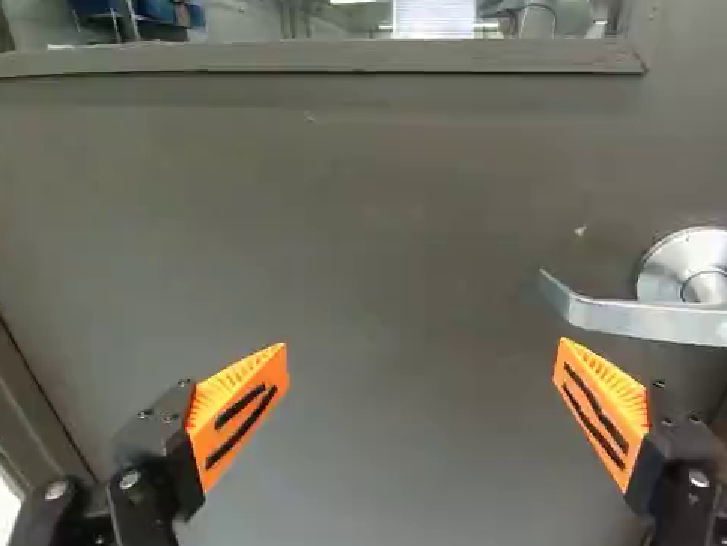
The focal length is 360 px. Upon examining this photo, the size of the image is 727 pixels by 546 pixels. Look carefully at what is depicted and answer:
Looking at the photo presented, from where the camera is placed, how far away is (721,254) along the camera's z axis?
0.739ft

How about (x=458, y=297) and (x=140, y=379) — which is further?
(x=140, y=379)

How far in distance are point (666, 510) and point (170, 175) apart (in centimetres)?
42.0

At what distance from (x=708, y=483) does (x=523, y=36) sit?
0.251 m

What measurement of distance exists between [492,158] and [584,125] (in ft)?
0.219

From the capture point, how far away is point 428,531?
0.493 meters

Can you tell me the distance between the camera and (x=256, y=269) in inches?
15.15

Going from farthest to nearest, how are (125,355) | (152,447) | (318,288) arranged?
1. (125,355)
2. (318,288)
3. (152,447)

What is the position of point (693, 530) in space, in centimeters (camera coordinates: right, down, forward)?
(8.4, 6.6, 8.0)

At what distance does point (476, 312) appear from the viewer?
323 millimetres

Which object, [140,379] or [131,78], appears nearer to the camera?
[131,78]

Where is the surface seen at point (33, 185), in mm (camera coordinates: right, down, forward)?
(-365, -98, 445)

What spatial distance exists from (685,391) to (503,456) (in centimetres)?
19.5

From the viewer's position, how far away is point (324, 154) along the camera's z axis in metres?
0.308

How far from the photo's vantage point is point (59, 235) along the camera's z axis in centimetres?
46.4

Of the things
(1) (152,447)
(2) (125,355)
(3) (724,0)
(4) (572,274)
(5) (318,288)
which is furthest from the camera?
(2) (125,355)

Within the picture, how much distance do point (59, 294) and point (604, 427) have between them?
24.28 inches

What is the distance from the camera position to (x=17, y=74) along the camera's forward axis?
1.273ft

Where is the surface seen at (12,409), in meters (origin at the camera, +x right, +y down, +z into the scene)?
(-0.530, 0.208, 0.610)

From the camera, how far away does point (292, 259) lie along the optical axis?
0.365 metres

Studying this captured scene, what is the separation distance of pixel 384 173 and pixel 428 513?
1.470 ft

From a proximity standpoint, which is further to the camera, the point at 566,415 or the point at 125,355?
the point at 125,355

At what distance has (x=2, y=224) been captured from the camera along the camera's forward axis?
1.614 ft
